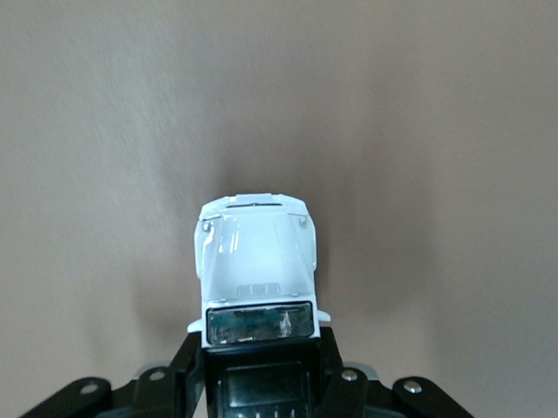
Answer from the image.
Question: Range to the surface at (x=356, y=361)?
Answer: The surface at (x=356, y=361) sits 17.7 centimetres from the camera.

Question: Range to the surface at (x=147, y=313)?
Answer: The surface at (x=147, y=313) sits 16.2 centimetres from the camera.

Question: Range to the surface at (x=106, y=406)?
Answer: The surface at (x=106, y=406) sits 10.7 centimetres from the camera.

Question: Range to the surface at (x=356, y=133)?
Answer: The surface at (x=356, y=133) sits 16.4 centimetres from the camera.

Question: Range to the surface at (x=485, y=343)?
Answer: The surface at (x=485, y=343) sits 18.4 centimetres from the camera.

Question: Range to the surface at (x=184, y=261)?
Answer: The surface at (x=184, y=261) sits 16.1 centimetres from the camera.

